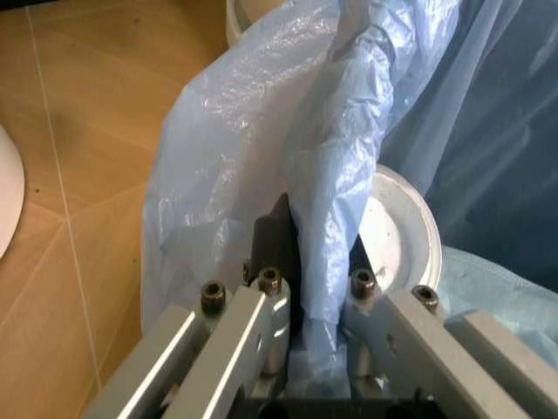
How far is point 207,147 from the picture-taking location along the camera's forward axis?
15.7 cm

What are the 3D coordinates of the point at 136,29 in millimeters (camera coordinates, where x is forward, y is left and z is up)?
(638, 318, 308)

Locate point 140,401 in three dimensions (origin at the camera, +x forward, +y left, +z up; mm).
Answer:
(61, 29, -31)

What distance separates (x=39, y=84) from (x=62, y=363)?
1.354 feet

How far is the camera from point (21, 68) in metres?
0.548

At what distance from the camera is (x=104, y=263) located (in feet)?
1.419

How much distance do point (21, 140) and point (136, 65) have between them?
229 mm

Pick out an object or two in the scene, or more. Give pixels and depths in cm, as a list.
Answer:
- crinkly light-blue bag (235, 147): 15.9 cm

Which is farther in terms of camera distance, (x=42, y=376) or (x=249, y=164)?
(x=42, y=376)

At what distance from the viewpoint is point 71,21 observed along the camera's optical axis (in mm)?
618

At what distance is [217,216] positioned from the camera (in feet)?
0.496

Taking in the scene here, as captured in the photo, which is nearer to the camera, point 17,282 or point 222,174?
point 222,174

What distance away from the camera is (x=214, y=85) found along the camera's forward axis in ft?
0.523

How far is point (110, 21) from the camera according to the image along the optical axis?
2.085ft

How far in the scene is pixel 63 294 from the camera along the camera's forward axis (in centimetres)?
40.6

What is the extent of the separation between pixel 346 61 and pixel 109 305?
433mm

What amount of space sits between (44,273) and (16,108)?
0.267 metres

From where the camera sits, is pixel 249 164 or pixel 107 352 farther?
pixel 107 352
